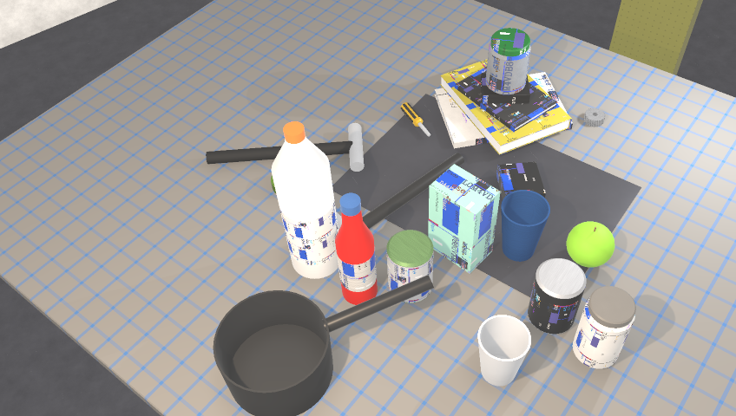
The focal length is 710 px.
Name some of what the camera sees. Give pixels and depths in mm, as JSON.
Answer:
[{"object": "bottle", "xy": [355, 253], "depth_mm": 1070}, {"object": "can", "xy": [556, 295], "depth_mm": 1042}, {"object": "hammer", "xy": [271, 152], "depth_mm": 1388}, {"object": "cup", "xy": [526, 213], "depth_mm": 1206}]

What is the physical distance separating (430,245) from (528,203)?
0.198 meters

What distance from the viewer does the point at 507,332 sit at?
1057 mm

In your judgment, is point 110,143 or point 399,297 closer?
point 399,297

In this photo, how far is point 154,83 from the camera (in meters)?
1.582

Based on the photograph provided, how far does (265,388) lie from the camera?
108.4cm

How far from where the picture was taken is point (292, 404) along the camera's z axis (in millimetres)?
1025

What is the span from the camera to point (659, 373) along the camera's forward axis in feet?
3.515

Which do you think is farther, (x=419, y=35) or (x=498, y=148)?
(x=419, y=35)

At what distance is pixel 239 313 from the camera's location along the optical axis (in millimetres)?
1089

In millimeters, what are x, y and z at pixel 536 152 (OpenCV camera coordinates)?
(329, -107, 1381)

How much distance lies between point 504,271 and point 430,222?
0.503 feet

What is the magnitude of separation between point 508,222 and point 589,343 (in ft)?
0.745

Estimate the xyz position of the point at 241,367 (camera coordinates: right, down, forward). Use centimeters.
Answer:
(-19.7, 25.0, 110.9)

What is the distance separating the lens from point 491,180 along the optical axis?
1.340 metres

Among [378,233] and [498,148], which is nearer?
[378,233]

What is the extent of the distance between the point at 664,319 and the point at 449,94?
0.623 metres

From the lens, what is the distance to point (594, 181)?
4.349 feet
